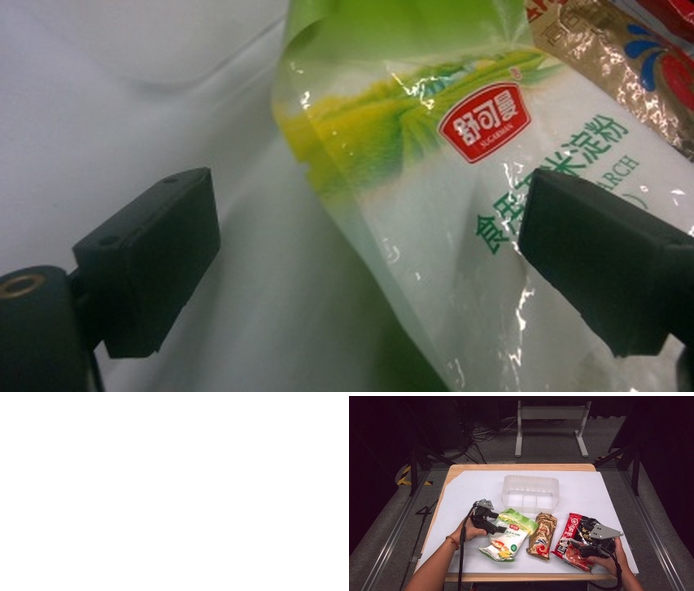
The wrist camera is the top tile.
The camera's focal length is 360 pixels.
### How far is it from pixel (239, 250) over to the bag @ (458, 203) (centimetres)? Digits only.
6.6

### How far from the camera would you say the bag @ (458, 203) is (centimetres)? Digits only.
10.5

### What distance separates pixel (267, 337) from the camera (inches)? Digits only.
3.8

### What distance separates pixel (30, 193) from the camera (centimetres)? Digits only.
9.4

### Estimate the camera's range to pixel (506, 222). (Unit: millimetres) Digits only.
98

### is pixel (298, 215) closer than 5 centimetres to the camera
no

